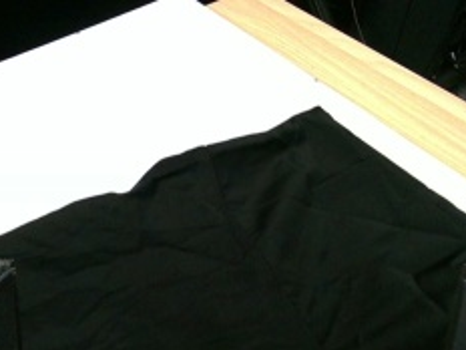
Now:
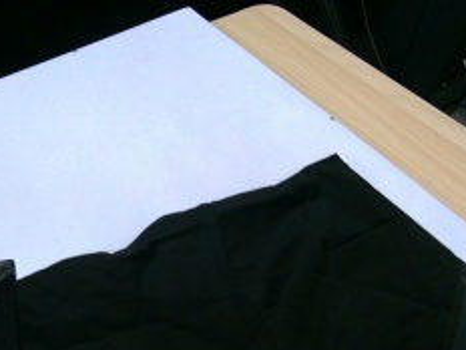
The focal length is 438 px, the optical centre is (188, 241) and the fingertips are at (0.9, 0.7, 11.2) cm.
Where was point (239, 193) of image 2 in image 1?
[230, 138]
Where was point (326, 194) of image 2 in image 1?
[310, 139]
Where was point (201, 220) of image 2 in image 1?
[198, 159]
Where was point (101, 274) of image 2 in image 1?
[108, 211]
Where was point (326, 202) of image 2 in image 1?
[310, 145]
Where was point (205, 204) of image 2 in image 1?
[201, 147]
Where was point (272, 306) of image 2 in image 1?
[262, 230]
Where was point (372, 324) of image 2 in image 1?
[352, 244]
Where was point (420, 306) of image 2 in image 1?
[395, 228]
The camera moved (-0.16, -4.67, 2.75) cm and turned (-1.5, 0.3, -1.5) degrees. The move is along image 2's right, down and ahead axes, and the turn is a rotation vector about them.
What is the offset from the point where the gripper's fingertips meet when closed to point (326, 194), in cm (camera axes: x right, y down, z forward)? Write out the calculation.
In image 1: (310, 139)
Lens distortion: small
Corrected for the turn = (310, 139) rotated by (1.5, -0.3, 1.5) degrees = (311, 130)
Parallax in y = 130 − 194 = -64 px
Pixels from centre = 130 − 241 = -111 px
Depth = (focal length × move down − pixels from centre × move ahead) ÷ parallax = (438 × (-4.67) − (-111) × 2.75) ÷ (-64) = (-2045.46 − (-305.25)) ÷ (-64) = -1740.21 ÷ (-64) = 27.2 cm
Right of the camera = (x − centre x) × depth ÷ focal length = (326 − 188) × 27.2 ÷ 438 = 8.6 cm
Down from the camera = (y − centre y) × depth ÷ focal length = (194 − 241) × 27.2 ÷ 438 = -2.9 cm
From the fingertips = (right, down, depth) − fingertips = (8.6, -2.9, 27.2) − (0.9, 0.7, 11.2) = (7.7, -3.6, 16.0) cm
Would the fingertips close on that exact spot? no
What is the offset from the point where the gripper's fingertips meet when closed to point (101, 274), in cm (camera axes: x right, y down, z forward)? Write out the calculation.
In image 1: (108, 211)
Lens distortion: small
Corrected for the turn = (108, 211) rotated by (1.5, -0.3, 1.5) degrees = (106, 197)
Parallax in y = 197 − 274 = -77 px
Pixels from centre = 197 − 241 = -44 px
Depth = (focal length × move down − pixels from centre × move ahead) ÷ parallax = (438 × (-4.67) − (-44) × 2.75) ÷ (-77) = (-2045.46 − (-121)) ÷ (-77) = -1924.46 ÷ (-77) = 25.0 cm
Right of the camera = (x − centre x) × depth ÷ focal length = (101 − 188) × 25.0 ÷ 438 = -5.0 cm
Down from the camera = (y − centre y) × depth ÷ focal length = (274 − 241) × 25.0 ÷ 438 = 1.9 cm
From the fingertips = (right, down, depth) − fingertips = (-5.0, 1.9, 25.0) − (0.9, 0.7, 11.2) = (-5.9, 1.2, 13.8) cm
Would the fingertips close on that exact spot? no
